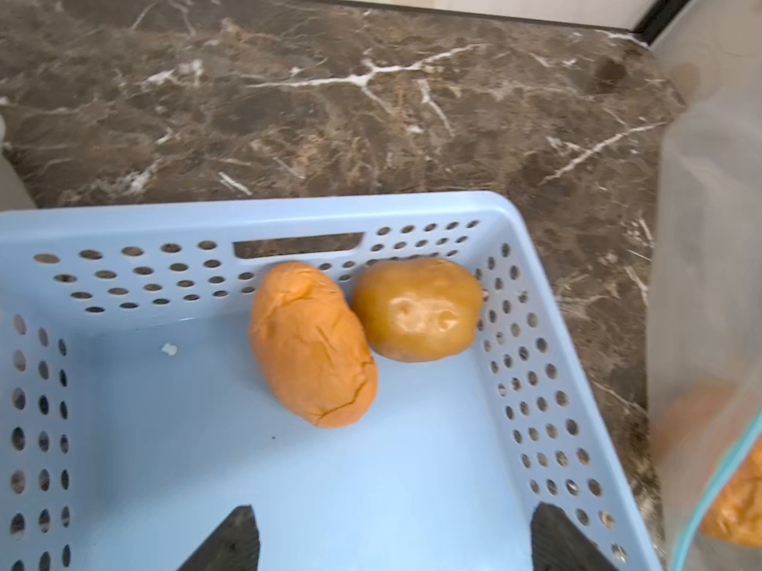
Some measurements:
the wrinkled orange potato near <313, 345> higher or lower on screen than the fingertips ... higher
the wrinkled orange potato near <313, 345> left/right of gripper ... left
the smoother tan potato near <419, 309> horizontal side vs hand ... right
